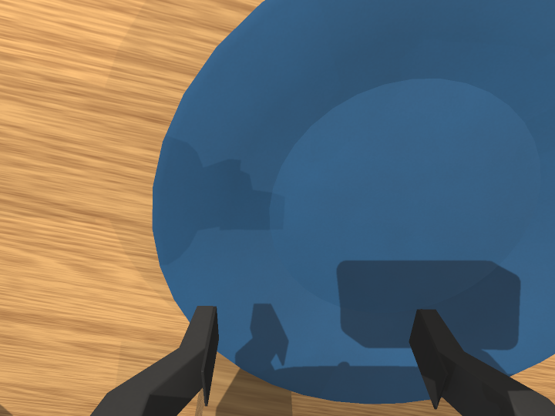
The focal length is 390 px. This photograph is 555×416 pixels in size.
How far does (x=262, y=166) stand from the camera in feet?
0.47

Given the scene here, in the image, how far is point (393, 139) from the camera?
0.14 metres

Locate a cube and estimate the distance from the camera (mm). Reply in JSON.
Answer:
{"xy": [242, 394], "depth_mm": 182}

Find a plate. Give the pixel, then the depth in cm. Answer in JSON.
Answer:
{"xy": [367, 190], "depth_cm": 15.2}

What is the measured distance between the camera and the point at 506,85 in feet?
0.43

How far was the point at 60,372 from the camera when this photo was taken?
0.21 metres

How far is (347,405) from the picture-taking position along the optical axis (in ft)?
0.74

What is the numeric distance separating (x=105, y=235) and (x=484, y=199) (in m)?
0.15

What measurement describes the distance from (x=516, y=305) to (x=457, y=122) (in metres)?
0.09

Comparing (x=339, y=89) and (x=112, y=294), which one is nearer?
(x=339, y=89)

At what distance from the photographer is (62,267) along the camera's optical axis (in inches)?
6.78

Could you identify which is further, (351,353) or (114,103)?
(351,353)

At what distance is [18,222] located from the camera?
16.0 centimetres

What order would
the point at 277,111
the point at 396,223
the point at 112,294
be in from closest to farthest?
the point at 277,111 → the point at 396,223 → the point at 112,294

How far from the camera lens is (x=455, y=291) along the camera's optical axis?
0.18m

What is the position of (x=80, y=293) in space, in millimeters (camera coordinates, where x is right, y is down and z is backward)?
(-91, 40, -180)

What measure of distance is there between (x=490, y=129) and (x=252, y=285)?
0.11 meters

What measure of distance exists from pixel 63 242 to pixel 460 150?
0.16 m

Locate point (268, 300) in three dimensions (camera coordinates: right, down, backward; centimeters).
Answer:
(-0.4, 4.1, -17.2)
